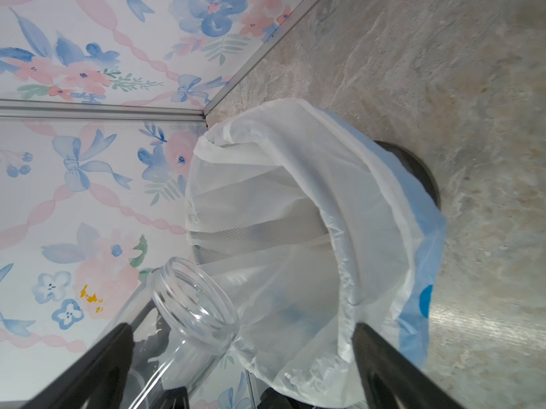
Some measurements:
How far off is point (236, 100) from whoever took this picture? (in millimeters)
630

Now determine: point (396, 175) or point (291, 322), which is farther from the camera?
point (291, 322)

Please compute the straight-line distance between point (353, 75) and point (328, 372). (in millimeters)
391

What's the spatial distance between point (236, 100) and point (291, 322)? (in millimeters)
551

How far is point (400, 391) from where the picture was taken? (in millimeters)
73

Which is closer: point (328, 372), point (5, 344)?
point (328, 372)

